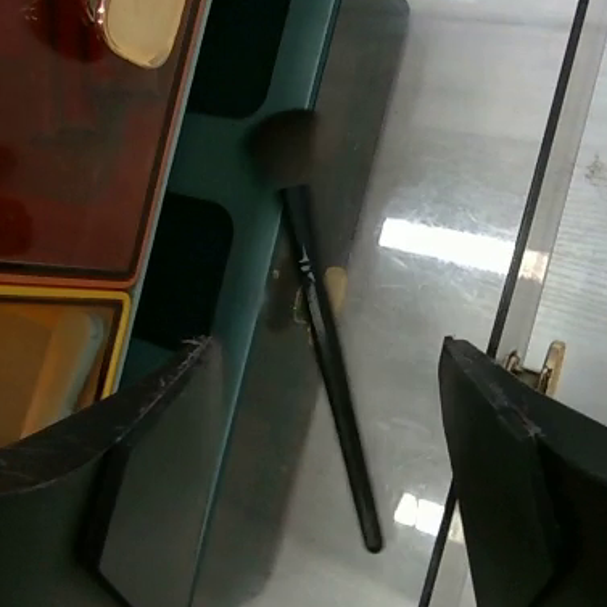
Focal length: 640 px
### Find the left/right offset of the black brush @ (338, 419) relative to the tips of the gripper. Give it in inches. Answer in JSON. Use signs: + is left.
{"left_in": -0.2}

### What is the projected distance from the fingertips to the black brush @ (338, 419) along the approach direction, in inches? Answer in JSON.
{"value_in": 3.0}

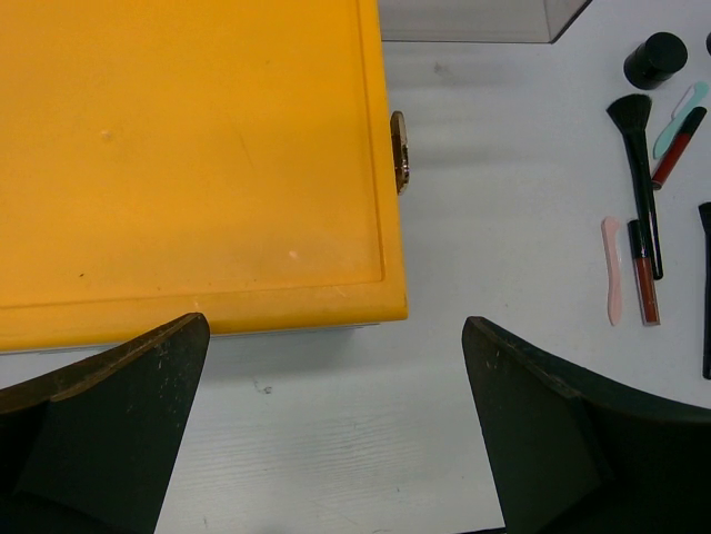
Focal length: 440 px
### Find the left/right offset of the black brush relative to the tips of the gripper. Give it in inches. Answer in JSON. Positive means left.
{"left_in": -11.5}

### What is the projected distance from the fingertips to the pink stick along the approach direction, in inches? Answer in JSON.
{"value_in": 7.3}

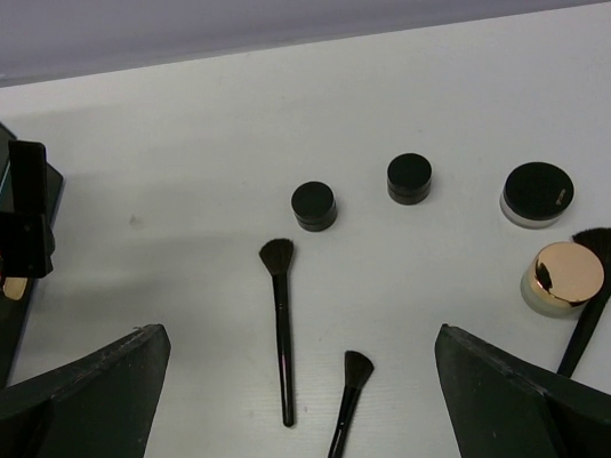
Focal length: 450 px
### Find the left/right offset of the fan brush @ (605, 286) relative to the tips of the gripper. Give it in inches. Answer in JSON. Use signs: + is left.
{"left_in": -10.8}

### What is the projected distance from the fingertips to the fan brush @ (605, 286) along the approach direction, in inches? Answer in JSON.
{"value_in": 6.8}

